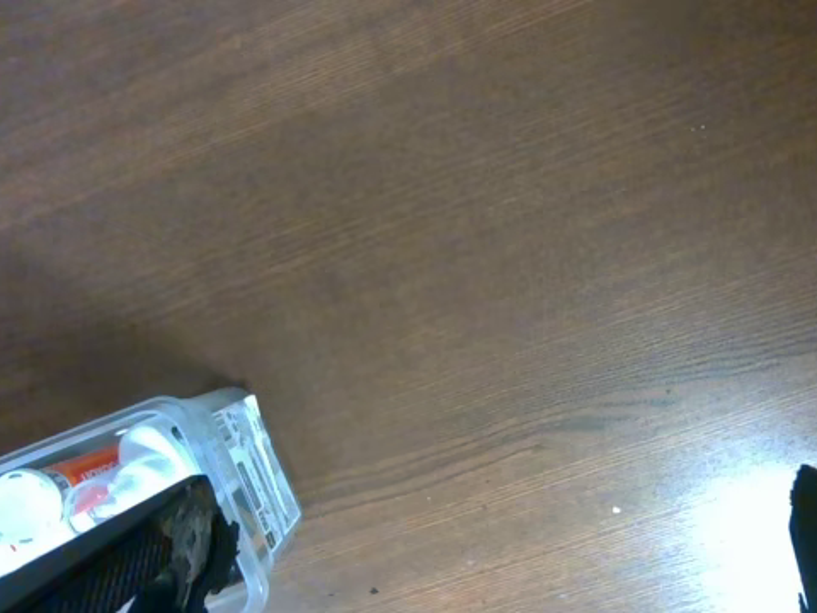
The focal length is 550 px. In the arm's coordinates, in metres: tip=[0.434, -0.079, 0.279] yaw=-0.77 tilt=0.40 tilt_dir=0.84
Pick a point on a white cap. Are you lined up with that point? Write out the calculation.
White cap: pixel (21, 504)
Spot straight below the gripper: (491, 342)
Offset right in the picture ≈ -0.214 m
Offset up in the picture ≈ -0.062 m
Picture right, in the arm's axes = (cos(yaw), sin(yaw)) = (cos(-0.77), sin(-0.77)) = (0.718, -0.696)
Picture up, in the arm's axes = (-sin(yaw), cos(yaw)) = (0.696, 0.718)
Move = offset right × picture right + offset up × picture up = -0.214 × (0.718, -0.696) + (-0.062) × (0.696, 0.718) = (-0.197, 0.104) m
New position = tip + move = (0.434, -0.079) + (-0.197, 0.104) = (0.237, 0.025) m
Length of the move = √((-0.197)² + 0.104²) = 0.223 m
Lined up (within 0.02 m)? 0.223 ≥ 0.02, so no
